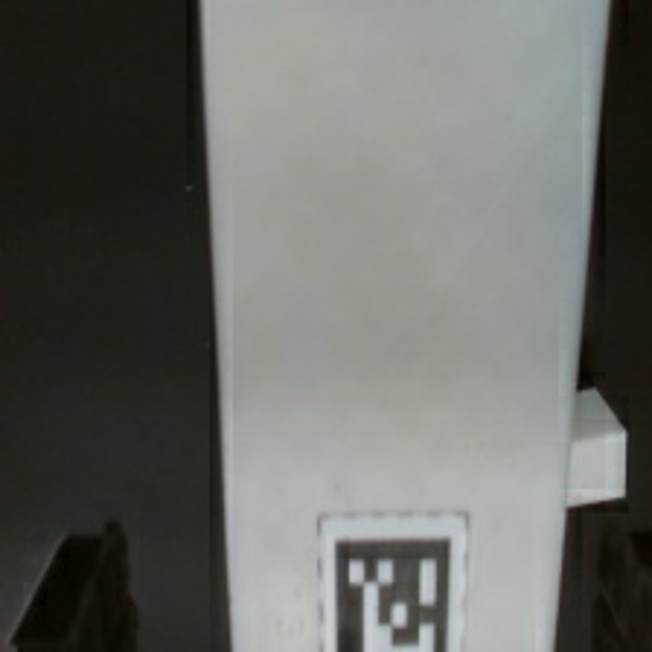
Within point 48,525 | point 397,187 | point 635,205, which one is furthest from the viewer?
point 48,525

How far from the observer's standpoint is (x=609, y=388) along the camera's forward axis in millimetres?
249

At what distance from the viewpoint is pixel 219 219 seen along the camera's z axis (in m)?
0.070

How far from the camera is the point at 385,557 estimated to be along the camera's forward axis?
79mm

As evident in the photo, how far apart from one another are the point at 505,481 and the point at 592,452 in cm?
17.7

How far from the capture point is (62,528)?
270 millimetres

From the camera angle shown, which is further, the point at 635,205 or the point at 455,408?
the point at 635,205

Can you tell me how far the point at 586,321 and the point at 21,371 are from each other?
0.304 m

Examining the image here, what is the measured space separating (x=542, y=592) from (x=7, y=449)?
287 millimetres

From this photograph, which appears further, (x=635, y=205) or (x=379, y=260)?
(x=635, y=205)

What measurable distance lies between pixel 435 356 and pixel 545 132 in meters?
0.024

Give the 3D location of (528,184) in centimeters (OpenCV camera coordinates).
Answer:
(2.9, -1.1, 6.8)

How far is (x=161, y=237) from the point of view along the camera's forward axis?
0.239m

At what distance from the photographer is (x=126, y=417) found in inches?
10.15

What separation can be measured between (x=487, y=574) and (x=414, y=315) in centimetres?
2.9

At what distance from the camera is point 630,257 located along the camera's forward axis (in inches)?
9.30

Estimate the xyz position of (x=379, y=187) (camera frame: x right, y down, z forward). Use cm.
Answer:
(0.7, -1.1, 6.9)

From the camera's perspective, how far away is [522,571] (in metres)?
0.078

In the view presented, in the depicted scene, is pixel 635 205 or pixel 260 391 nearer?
pixel 260 391

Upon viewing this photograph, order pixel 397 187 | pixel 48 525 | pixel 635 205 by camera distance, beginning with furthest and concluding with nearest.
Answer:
pixel 48 525
pixel 635 205
pixel 397 187

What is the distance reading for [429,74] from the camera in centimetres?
6.6

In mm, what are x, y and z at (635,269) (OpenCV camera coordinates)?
(157, -15, 237)

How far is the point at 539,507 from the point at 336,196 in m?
0.044
